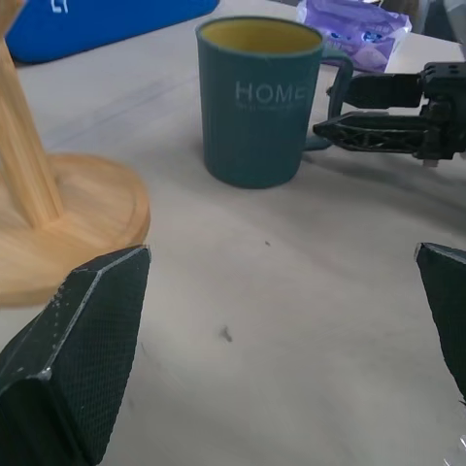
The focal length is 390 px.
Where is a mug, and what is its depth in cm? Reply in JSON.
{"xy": [259, 96], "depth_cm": 21.6}
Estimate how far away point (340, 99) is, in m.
0.274
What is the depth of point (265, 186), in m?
0.259
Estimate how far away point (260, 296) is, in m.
0.192
